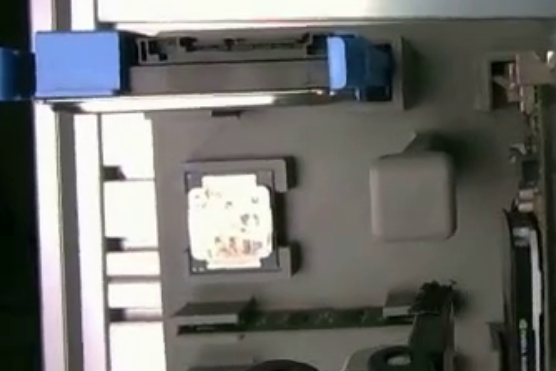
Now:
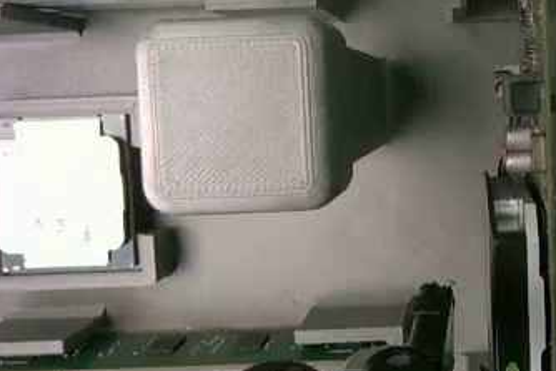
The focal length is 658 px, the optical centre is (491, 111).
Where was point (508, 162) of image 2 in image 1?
[520, 206]
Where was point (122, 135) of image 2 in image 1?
[270, 184]
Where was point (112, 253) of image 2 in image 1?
[262, 259]
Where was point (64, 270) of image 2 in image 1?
[230, 270]
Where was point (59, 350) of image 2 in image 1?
[234, 320]
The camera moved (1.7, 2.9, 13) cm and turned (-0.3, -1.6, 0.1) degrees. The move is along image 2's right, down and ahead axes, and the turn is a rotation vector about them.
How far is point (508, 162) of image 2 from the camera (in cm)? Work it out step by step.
Match in image 1: (520, 206)
Lens distortion: small
Corrected for the turn = (520, 206) rotated by (0.3, 1.6, -0.1) degrees = (539, 203)
Disparity in y = 203 − 162 = 41 px
Pixels from centre = 203 − 111 = 92 px
Depth = (focal length × move down − pixels from centre × move ahead) / disparity = (658 × 2.9 − 92 × 13) / 41 = (1908.2 − 1196) / 41 = 712.2 / 41 = 17.4 cm
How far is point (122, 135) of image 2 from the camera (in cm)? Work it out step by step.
Match in image 1: (270, 184)
Lens distortion: small
Corrected for the turn = (270, 184) rotated by (0.3, 1.6, -0.1) degrees = (291, 180)
Disparity in x = 291 − 122 = 169 px
Pixels from centre = 291 − 491 = -200 px
Depth = (focal length × move right − pixels from centre × move ahead) / disparity = (658 × 1.7 − (-200) × 13) / 169 = (1118.6 − (-2600)) / 169 = 3718.6 / 169 = 22.0 cm
